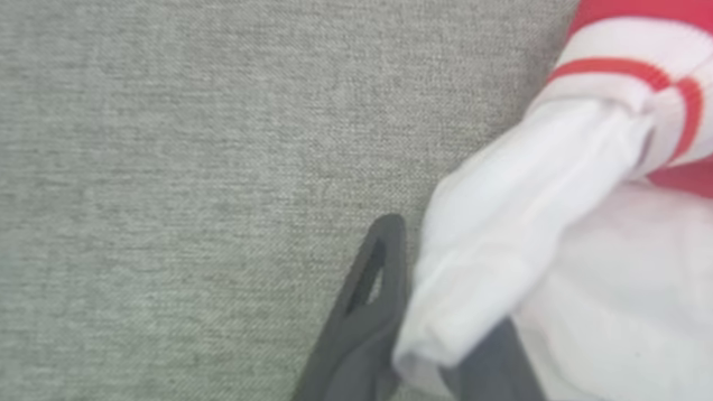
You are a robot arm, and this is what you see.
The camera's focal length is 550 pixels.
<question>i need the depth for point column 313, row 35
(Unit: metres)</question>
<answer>0.147 metres</answer>
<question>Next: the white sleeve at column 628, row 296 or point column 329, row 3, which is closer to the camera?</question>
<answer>The white sleeve at column 628, row 296</answer>
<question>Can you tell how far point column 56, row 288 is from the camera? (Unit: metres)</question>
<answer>0.133 metres</answer>
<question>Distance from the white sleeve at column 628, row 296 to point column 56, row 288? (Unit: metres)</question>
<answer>0.125 metres</answer>
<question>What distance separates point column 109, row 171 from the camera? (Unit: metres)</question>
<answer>0.139 metres</answer>
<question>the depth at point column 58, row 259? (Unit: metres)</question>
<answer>0.135 metres</answer>
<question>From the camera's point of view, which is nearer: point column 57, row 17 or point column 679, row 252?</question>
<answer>Point column 679, row 252</answer>
